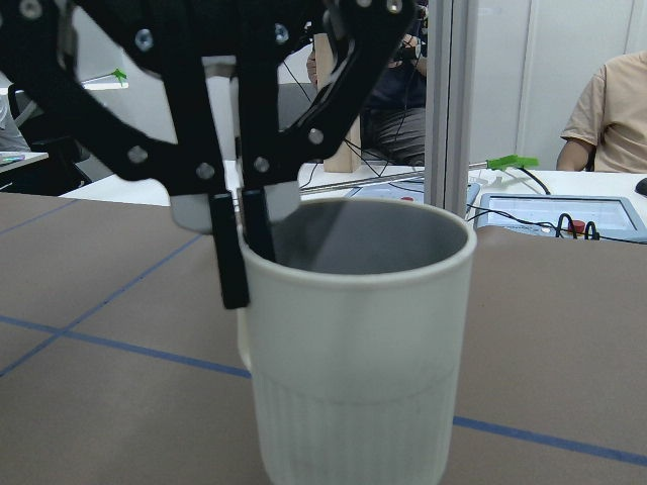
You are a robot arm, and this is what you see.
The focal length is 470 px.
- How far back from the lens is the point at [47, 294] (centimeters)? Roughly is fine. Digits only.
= 65
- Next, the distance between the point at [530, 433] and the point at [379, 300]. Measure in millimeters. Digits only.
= 311
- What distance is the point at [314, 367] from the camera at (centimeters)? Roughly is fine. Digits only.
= 15
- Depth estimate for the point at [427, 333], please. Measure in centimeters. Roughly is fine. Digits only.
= 15
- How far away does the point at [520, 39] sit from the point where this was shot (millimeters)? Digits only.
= 2237
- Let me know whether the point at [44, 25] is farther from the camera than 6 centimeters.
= yep
